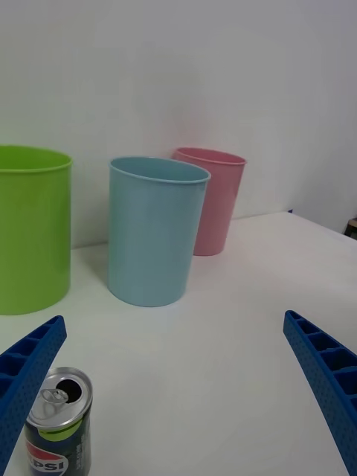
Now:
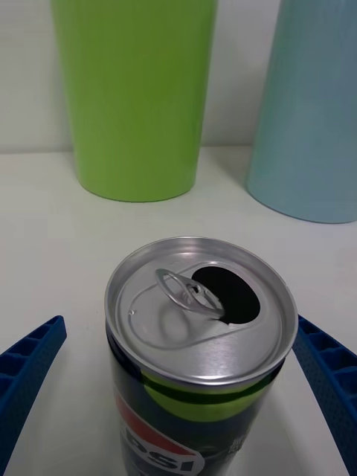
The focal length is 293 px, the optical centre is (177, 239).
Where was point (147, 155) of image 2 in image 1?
[30, 282]
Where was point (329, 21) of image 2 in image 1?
[132, 206]
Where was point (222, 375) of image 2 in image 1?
[67, 420]
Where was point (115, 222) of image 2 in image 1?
[10, 335]
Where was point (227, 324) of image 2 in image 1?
[68, 403]
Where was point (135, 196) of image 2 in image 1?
[24, 310]
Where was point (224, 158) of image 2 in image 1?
[93, 258]
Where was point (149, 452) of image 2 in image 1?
[44, 465]
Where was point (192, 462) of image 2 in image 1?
[62, 462]
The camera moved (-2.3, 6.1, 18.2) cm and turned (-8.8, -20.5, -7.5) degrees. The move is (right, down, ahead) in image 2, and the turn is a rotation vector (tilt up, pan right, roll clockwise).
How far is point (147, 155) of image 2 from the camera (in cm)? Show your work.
In image 1: (30, 282)
Lens distortion: small
Without the rotation = (30, 282) rotated by (8.8, 20.5, 7.5) degrees = (145, 223)
Parallax in y = 223 - 155 = 68 px
Pixels from centre = 223 - 239 = -16 px
Depth = (focal length * move down - pixels from centre * move ahead) / parallax = (293 * 6.1 - (-16) * 18.2) / 68 = (1787.3 - (-291.2)) / 68 = 2078.5 / 68 = 30.6 cm
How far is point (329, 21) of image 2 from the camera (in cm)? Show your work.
In image 1: (132, 206)
Lens distortion: small
Without the rotation = (132, 206) rotated by (8.8, 20.5, 7.5) degrees = (246, 159)
Parallax in y = 159 - 21 = 138 px
Pixels from centre = 159 - 239 = -80 px
Depth = (focal length * move down - pixels from centre * move ahead) / parallax = (293 * 6.1 - (-80) * 18.2) / 138 = (1787.3 - (-1456)) / 138 = 3243.3 / 138 = 23.5 cm
